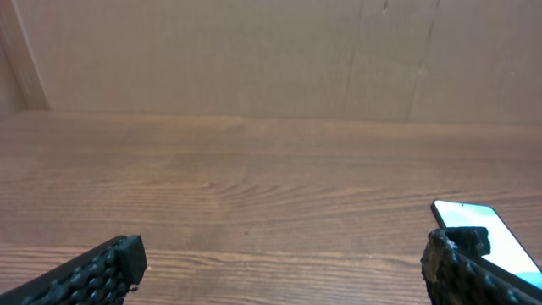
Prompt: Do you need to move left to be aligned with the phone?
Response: Nope.

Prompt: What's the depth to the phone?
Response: Roughly 34.6 centimetres.

